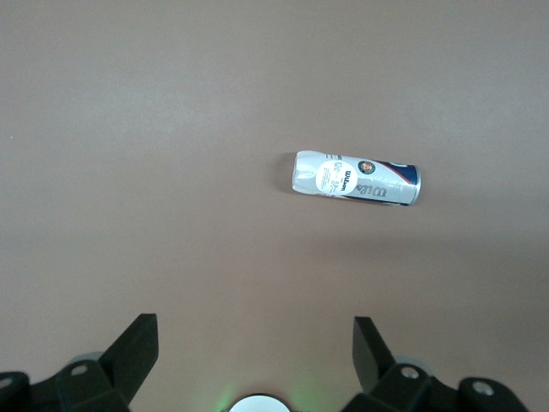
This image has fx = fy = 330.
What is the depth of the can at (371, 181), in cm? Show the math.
Actual size ≈ 21.4 cm
Edges: (294, 170), (419, 188)
Size in the image = √((419 - 294)² + (188 - 170)²) = 126 px
Depth = focal length × actual size / size in the image = 330 × 21.4 / 126 = 56.0 cm
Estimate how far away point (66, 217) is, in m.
0.641
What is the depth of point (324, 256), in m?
0.657
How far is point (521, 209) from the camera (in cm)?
64.1
